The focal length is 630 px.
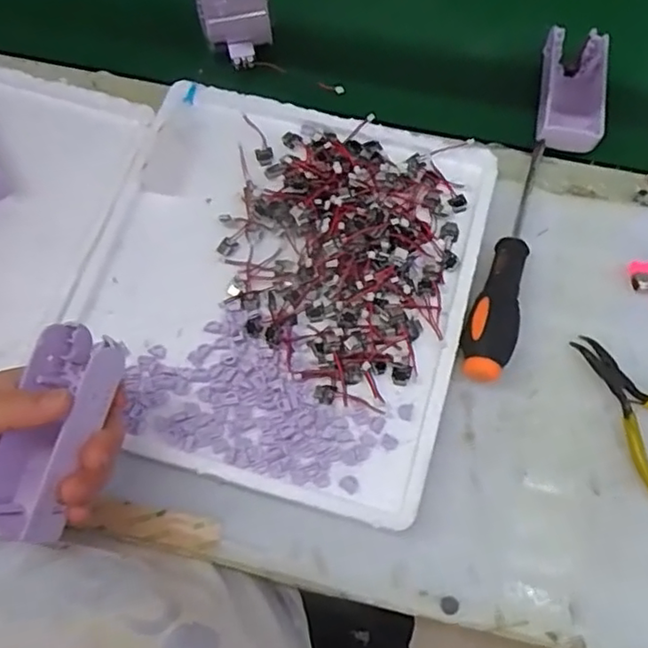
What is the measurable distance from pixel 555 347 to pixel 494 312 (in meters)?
0.052

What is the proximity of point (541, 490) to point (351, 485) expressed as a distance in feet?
0.395

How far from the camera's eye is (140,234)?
45.0 centimetres

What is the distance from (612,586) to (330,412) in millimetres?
198

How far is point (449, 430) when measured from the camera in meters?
0.412

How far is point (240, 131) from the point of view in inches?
18.53

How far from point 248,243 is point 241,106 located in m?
0.116

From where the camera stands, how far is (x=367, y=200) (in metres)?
0.443

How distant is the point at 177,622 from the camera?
0.273 meters

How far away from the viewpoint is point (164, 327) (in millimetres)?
423

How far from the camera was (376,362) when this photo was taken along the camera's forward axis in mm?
408

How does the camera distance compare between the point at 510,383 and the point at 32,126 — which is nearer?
the point at 510,383

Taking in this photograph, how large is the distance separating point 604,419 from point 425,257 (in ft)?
0.514

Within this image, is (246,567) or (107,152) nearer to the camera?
(246,567)

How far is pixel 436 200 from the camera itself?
17.75 inches

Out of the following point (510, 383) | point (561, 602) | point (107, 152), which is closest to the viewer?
point (561, 602)

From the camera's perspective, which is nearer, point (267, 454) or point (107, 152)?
point (267, 454)

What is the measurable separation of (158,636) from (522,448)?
25.1 cm

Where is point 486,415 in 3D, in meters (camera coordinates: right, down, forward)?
(0.107, 0.060, 0.415)

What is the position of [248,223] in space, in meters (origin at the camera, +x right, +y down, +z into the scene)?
(-0.053, -0.071, 0.443)

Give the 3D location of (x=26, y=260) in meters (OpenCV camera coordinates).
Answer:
(-0.209, -0.045, 0.444)

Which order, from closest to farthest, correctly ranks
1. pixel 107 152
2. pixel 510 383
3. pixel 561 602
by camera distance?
pixel 561 602, pixel 510 383, pixel 107 152

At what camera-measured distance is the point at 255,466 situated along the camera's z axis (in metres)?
0.392
